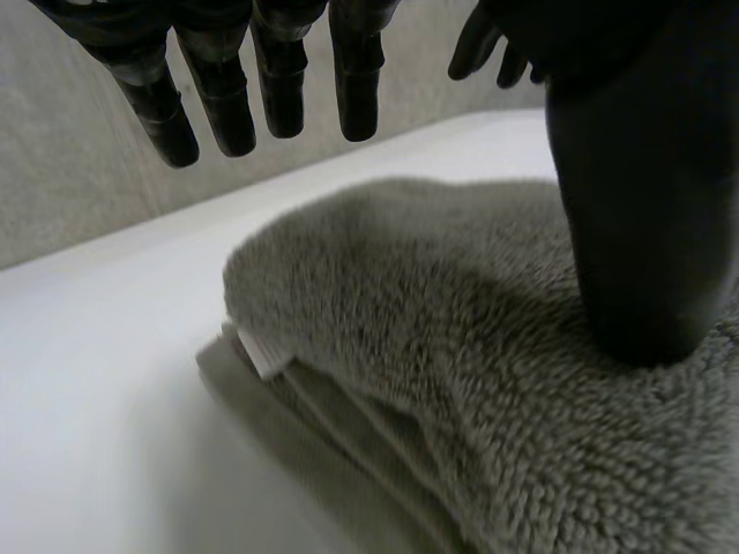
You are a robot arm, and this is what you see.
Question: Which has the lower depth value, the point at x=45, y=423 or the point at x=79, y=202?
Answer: The point at x=45, y=423.

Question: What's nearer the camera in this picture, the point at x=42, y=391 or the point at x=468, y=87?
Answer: The point at x=42, y=391.

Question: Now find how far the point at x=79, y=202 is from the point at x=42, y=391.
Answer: 37.8 cm.

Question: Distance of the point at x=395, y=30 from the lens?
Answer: 79.5 cm.

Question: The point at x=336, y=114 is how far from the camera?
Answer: 76.5 cm.

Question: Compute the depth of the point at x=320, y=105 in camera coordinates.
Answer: 74.5 cm.

